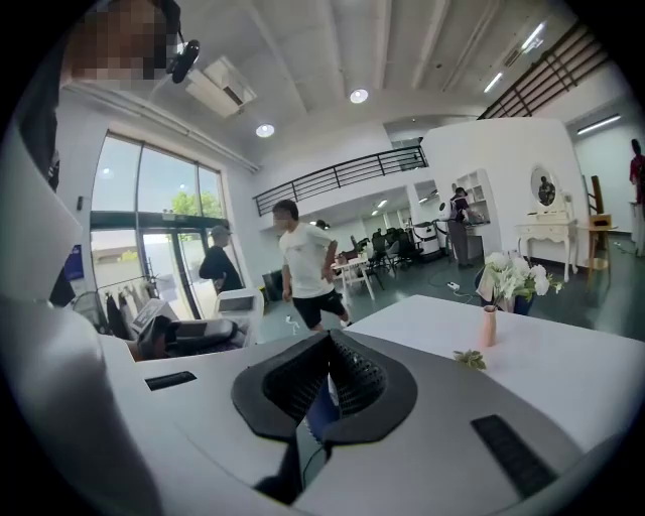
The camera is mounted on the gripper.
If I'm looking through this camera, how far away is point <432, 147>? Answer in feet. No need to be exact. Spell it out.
ten feet
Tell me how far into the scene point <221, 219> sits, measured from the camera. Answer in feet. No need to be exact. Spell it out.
twelve feet
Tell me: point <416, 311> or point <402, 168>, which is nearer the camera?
point <416, 311>
